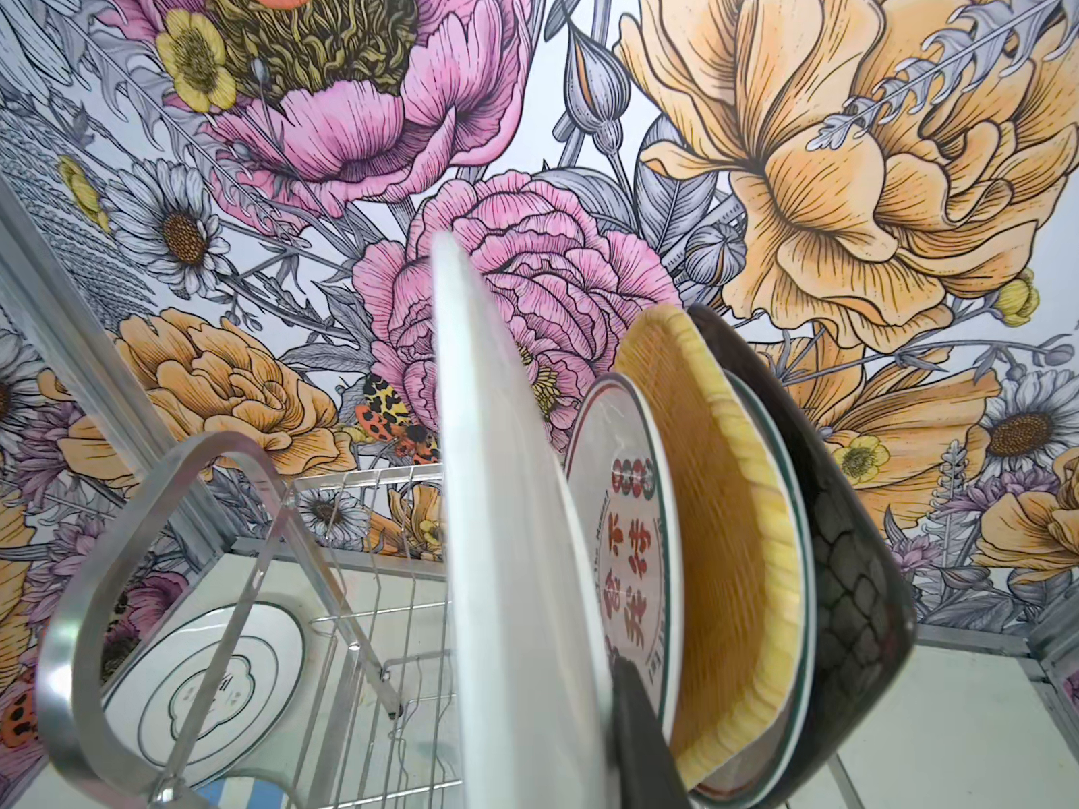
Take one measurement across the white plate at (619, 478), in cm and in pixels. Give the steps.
Real size ≈ 16.0 cm
Edge pixels: (596, 380), (673, 719)
Size in pixels = sqrt((673 - 596)^2 + (719 - 380)^2) = 348 px
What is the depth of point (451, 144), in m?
0.361
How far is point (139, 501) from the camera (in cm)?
20.3
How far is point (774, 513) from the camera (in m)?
0.140
